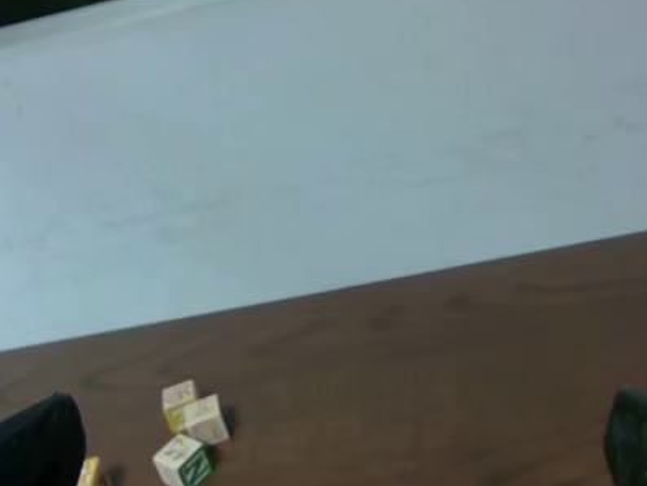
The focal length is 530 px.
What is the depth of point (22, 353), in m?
0.678
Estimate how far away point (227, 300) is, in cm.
66.3
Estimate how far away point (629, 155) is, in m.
0.599
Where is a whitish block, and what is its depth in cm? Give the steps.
Pixel: (181, 459)
Edges: (164, 482), (205, 444)
Span in the image = sqrt((205 - 164)^2 + (482 - 444)^2) = 56 px
Real span: about 4.3 cm
Depth = focal length * real span / span in the image = 530 * 4.3 / 56 = 40.7 cm
